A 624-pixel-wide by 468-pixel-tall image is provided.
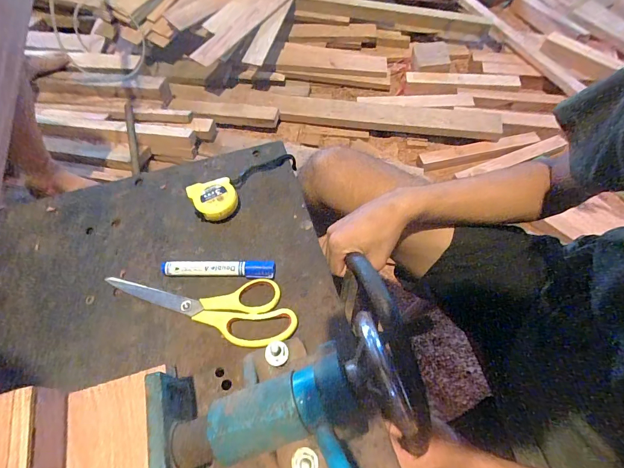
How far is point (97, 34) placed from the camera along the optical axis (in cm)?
129.7

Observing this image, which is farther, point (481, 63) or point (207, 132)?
point (481, 63)

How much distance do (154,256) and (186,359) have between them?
142mm

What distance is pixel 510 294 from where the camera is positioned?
495 millimetres

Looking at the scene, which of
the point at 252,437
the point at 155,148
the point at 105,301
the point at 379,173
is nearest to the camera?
the point at 252,437

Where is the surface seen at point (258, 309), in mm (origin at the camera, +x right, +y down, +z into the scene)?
(-62, 86, 398)

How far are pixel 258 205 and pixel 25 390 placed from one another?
1.001ft

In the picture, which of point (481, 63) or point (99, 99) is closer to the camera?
point (99, 99)

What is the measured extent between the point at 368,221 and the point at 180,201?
261 millimetres

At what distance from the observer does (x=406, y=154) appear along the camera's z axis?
4.355 feet

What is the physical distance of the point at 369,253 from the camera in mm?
436

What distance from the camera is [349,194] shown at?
0.481 meters

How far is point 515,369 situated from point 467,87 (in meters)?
1.237

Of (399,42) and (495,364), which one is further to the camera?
(399,42)

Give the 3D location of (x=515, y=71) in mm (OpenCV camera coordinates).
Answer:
(797, -637, 1354)

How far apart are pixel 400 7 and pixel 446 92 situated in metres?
0.435

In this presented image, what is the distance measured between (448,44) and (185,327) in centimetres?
158.8

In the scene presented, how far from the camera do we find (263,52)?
1.412m

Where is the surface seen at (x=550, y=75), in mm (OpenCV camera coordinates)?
(909, -604, 1317)

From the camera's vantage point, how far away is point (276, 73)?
1436 mm

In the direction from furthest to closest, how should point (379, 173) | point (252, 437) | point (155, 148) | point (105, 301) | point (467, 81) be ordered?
point (467, 81) > point (155, 148) > point (379, 173) > point (105, 301) > point (252, 437)

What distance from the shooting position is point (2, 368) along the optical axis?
1.260 feet

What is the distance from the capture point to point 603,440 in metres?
0.392
